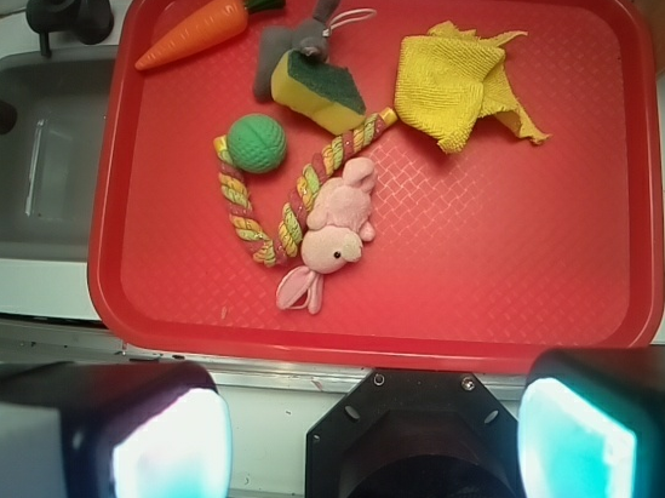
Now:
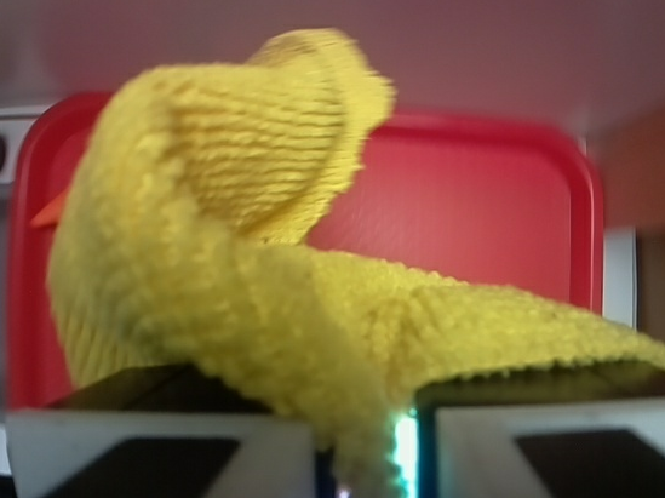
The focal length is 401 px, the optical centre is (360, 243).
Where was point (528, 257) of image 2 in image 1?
[562, 65]
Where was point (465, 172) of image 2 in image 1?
out of view
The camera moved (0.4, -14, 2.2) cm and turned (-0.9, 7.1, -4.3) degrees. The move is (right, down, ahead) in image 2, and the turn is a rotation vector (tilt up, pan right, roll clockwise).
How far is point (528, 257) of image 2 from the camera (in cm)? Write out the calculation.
Match in image 1: (562, 65)
Lens distortion: too large to triangulate
Depth ≈ 28.9 cm
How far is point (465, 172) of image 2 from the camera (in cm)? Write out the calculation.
Match in image 1: out of view, so can't triangulate
Depth ≈ 28.7 cm
